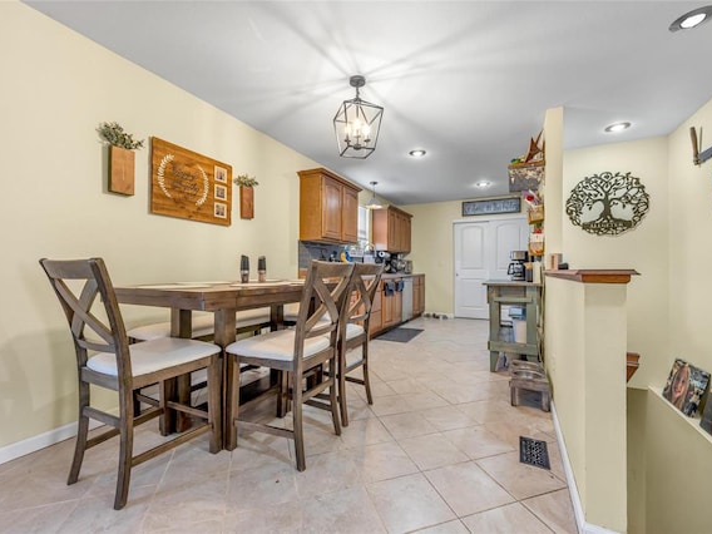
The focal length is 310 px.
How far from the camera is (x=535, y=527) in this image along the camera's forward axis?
1166 mm

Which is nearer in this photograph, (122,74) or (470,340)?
(122,74)

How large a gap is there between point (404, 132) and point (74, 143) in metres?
2.64

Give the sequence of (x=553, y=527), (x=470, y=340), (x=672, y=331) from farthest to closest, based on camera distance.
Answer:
1. (x=470, y=340)
2. (x=672, y=331)
3. (x=553, y=527)

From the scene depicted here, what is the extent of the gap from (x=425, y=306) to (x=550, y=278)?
4430 millimetres

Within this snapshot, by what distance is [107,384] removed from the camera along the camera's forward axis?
1.30 metres

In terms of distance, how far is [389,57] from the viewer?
2.04m

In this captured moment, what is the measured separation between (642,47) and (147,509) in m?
3.58

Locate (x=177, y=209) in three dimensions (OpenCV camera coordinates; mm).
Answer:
(-1390, -443, 2427)

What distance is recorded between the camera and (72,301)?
130 centimetres

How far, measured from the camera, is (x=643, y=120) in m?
2.96

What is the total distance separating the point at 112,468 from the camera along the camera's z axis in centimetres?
150

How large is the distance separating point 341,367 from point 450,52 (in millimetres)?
2103

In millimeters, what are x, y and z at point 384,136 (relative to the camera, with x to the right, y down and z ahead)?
(300, -1397, 3332)

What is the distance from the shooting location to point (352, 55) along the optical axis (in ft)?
6.67

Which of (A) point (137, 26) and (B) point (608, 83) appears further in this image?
(B) point (608, 83)

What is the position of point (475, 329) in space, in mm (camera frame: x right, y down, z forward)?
(1972, 1024, 5149)

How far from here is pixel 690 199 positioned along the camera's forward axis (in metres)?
2.90

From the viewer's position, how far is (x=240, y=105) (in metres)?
2.72

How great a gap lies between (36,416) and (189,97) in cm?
237

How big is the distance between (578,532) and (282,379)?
159 centimetres

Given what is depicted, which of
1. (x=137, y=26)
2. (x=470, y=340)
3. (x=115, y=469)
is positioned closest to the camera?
(x=115, y=469)

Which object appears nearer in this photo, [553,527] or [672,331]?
[553,527]
